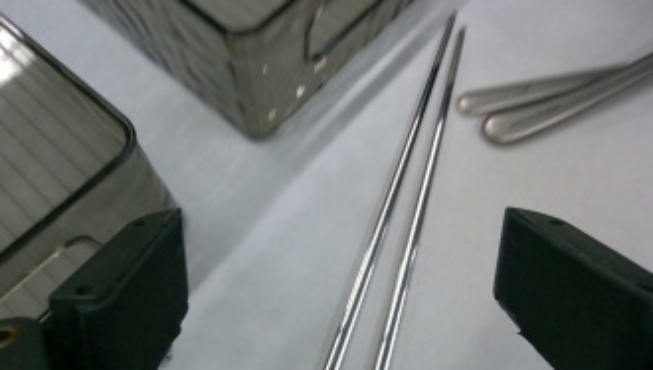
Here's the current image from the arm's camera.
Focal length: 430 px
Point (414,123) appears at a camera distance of 0.225 meters.
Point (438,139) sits 0.222 meters from the camera.
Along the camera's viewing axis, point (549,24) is 0.258 meters out.
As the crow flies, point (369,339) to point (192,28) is 0.145 meters.
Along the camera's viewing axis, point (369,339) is 0.182 meters out.
